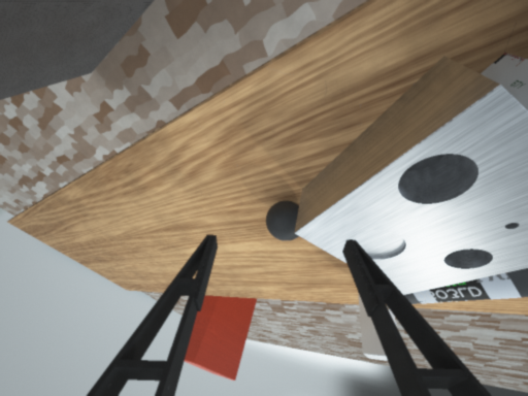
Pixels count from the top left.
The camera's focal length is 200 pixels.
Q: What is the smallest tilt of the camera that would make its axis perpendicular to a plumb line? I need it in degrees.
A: roughly 44 degrees
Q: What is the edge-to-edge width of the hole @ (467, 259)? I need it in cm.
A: roughly 3.4 cm
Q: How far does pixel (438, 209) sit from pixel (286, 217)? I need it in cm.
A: roughly 14.9 cm
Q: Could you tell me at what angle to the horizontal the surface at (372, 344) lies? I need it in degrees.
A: roughly 90 degrees
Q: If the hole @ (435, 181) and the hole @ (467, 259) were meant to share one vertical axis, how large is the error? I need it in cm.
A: roughly 10.4 cm
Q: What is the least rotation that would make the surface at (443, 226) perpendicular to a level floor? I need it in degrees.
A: roughly 90 degrees
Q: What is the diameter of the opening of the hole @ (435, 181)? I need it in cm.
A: roughly 4.5 cm
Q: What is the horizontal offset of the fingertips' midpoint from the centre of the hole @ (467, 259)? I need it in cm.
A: roughly 18.4 cm
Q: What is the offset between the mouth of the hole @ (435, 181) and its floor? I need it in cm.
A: roughly 4.5 cm
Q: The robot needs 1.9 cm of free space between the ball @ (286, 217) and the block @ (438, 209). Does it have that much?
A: no
